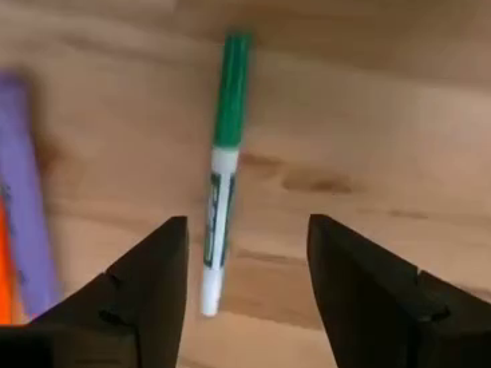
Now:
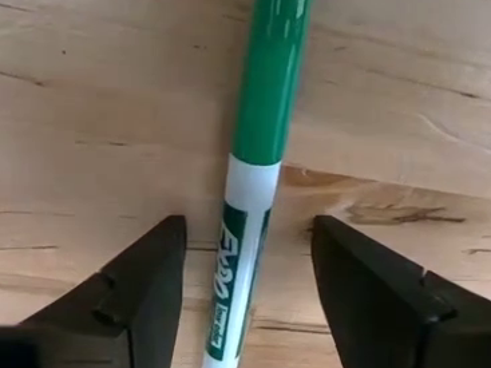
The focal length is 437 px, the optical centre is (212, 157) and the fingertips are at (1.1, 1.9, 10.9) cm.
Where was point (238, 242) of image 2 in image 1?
[217, 192]
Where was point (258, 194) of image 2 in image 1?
[227, 165]
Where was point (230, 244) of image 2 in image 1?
[215, 194]
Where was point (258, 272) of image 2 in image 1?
[234, 217]
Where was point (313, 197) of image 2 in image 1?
[260, 171]
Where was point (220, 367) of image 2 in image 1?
[210, 272]
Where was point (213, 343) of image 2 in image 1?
[206, 258]
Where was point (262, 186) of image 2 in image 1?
[229, 161]
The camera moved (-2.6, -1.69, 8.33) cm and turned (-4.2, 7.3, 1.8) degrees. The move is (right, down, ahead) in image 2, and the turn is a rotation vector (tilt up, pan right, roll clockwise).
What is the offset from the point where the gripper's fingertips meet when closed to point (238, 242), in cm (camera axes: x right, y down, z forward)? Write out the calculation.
Same point in image 1: (217, 192)
Lens distortion: small
Without the rotation = (217, 192) rotated by (4.2, -7.3, -1.8) degrees = (162, 161)
Shift in y = 161 - 242 = -81 px
Pixels from centre = 161 - 157 = 4 px
Depth = (focal length * move down - pixels from centre * move ahead) / shift = (437 * (-1.69) - 4 * 8.33) / (-81) = (-738.53 - 33.32) / (-81) = -771.85 / (-81) = 9.5 cm
Right of the camera = (x - centre x) * depth / focal length = (238 - 212) * 9.5 / 437 = 0.6 cm
Down from the camera = (y - centre y) * depth / focal length = (242 - 157) * 9.5 / 437 = 1.8 cm
Offset = (right, down, depth) - fingertips = (0.6, 1.8, 9.5) - (1.1, 1.9, 10.9) = (-0.5, -0.1, -1.4) cm
Between the fingers? yes
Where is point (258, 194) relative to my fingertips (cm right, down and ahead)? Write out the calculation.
Same point in image 1: (227, 165)
Lens distortion: small
Without the rotation = (227, 165) rotated by (4.2, -7.3, -1.8) degrees = (171, 133)
Shift in x = 171 - 258 = -87 px
Pixels from centre = 171 - 212 = -41 px
Depth = (focal length * move right - pixels from centre * move ahead) / shift = (437 * (-2.6) - (-41) * 8.33) / (-87) = (-1136.2 - (-341.53)) / (-87) = -794.67 / (-87) = 9.1 cm
Right of the camera = (x - centre x) * depth / focal length = (258 - 212) * 9.1 / 437 = 1.0 cm
Down from the camera = (y - centre y) * depth / focal length = (194 - 157) * 9.1 / 437 = 0.8 cm
Offset = (right, down, depth) - fingertips = (1.0, 0.8, 9.1) - (1.1, 1.9, 10.9) = (-0.1, -1.1, -1.8) cm
Between the fingers? maybe
